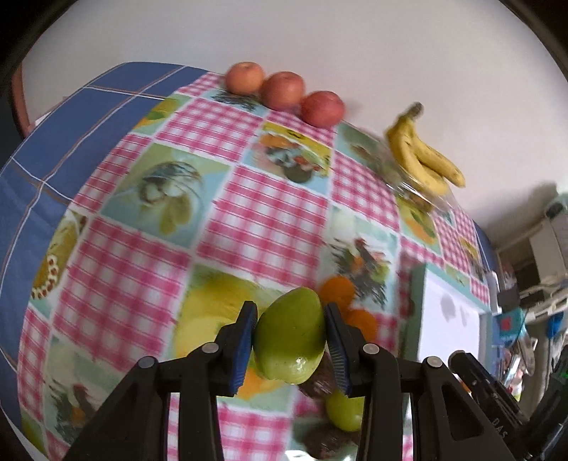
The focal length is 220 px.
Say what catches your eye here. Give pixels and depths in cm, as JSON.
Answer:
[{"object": "checked tablecloth", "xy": [142, 270], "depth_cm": 16.2}, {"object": "pear-shaped fruit", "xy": [289, 335], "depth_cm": 8.9}]

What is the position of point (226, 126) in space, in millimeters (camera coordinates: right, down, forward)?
(-85, -172, 261)

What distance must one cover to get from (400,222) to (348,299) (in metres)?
0.18

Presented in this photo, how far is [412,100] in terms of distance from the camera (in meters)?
0.31

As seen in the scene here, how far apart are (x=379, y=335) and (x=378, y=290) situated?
55 millimetres

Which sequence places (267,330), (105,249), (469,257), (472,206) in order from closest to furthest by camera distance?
(267,330)
(105,249)
(469,257)
(472,206)

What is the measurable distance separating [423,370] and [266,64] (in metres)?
0.49

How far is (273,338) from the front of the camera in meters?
0.09

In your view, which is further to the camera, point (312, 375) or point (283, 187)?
point (283, 187)

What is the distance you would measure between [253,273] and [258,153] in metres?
0.16

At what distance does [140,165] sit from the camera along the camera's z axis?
0.20 m

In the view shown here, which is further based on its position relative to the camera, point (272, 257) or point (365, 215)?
point (365, 215)

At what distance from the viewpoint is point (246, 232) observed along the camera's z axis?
0.21 m

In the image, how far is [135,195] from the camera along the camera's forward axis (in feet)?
0.60

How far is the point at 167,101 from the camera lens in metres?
0.24

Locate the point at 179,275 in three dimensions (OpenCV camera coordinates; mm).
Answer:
(-94, 23, 173)

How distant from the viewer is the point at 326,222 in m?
0.25

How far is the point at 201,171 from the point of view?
0.22 metres
